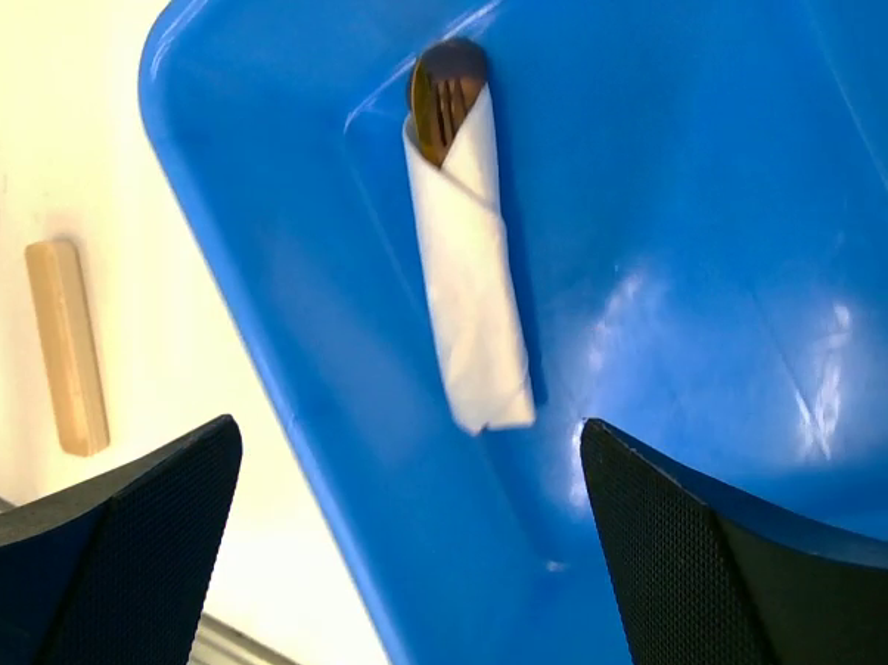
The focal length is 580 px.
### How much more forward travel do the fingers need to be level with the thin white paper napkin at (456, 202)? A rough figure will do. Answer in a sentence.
In the pointing direction, the distance still to close between the jaws and the thin white paper napkin is 18 centimetres.

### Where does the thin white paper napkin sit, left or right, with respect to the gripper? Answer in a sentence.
Aligning the TCP with the thin white paper napkin requires a shift to the right.

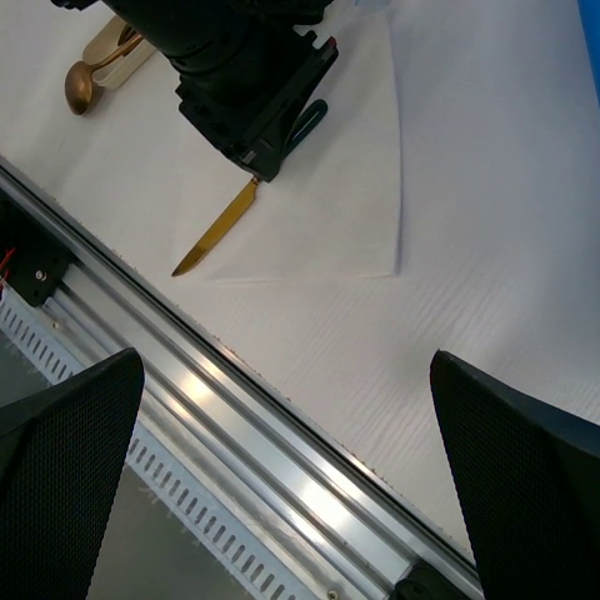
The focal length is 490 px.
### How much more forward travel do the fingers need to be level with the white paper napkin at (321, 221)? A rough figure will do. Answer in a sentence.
In the pointing direction, the distance still to close between the jaws and the white paper napkin is 21 centimetres.

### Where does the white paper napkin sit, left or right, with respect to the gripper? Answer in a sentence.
Aligning the TCP with the white paper napkin requires a shift to the right.

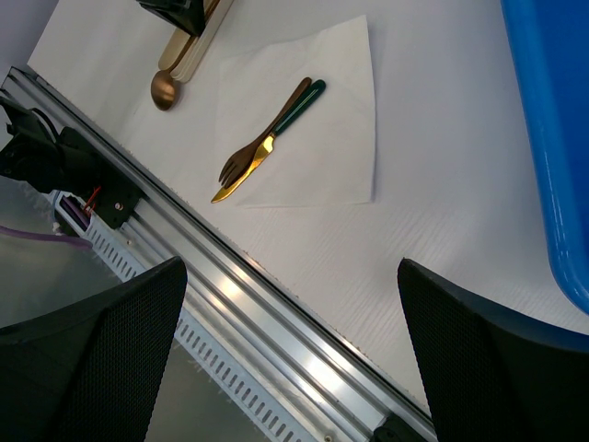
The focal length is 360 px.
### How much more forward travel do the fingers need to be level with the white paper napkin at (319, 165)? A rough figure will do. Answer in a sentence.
In the pointing direction, the distance still to close between the jaws and the white paper napkin is 22 centimetres.

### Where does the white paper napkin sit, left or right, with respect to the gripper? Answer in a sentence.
Aligning the TCP with the white paper napkin requires a shift to the right.

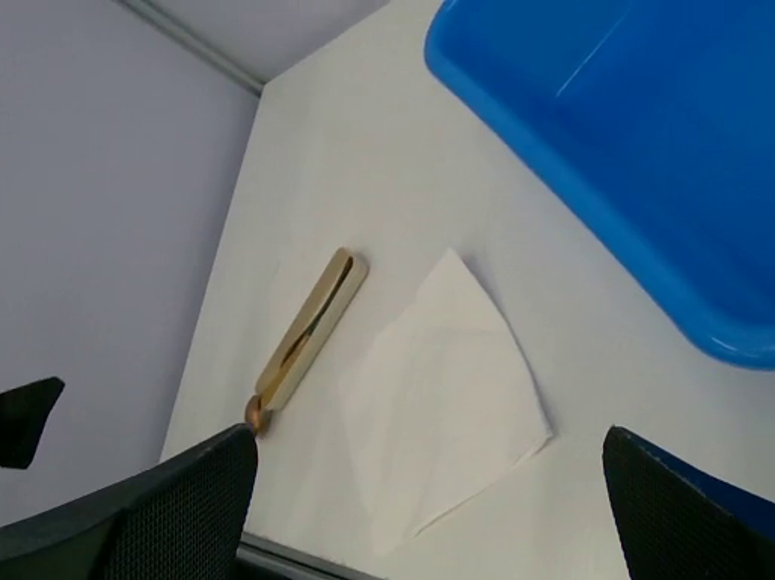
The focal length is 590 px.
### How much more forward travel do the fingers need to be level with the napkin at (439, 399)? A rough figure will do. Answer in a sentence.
In the pointing direction, the distance still to close between the jaws and the napkin is 22 centimetres.

